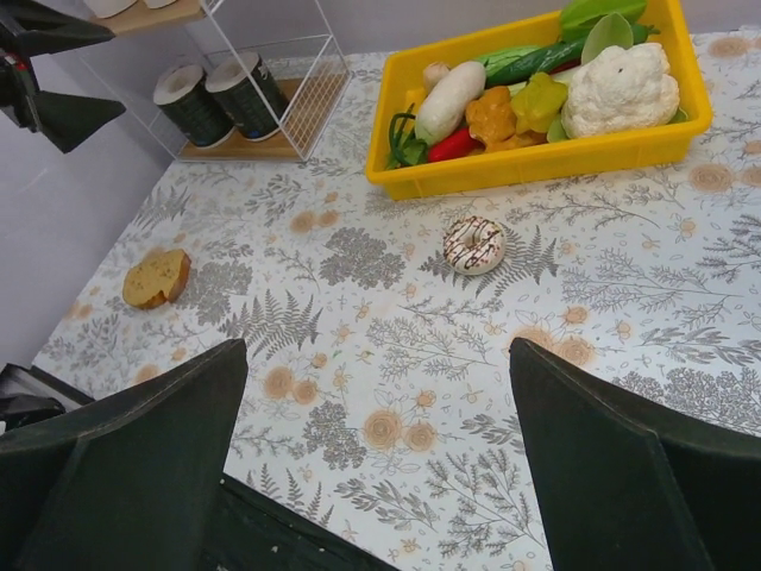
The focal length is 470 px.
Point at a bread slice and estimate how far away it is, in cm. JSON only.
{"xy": [157, 280], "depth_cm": 68.8}
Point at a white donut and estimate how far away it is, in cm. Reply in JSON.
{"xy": [473, 240], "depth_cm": 52.4}
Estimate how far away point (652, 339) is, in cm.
43.0
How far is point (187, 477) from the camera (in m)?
0.10
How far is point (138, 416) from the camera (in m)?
0.09
